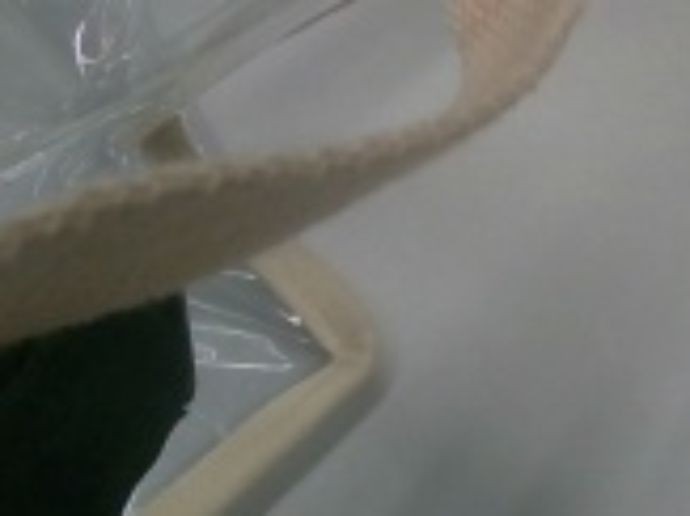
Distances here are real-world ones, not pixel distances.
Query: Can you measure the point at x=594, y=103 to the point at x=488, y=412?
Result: ~9.4 cm
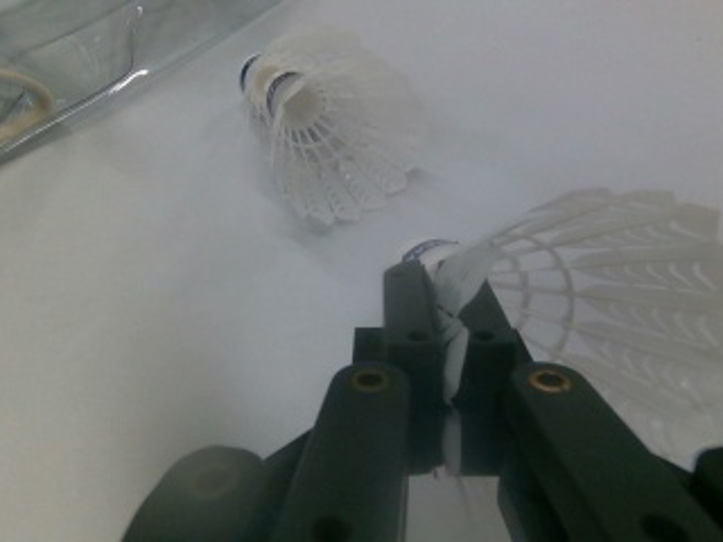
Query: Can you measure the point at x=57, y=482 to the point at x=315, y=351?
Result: ~9.4 cm
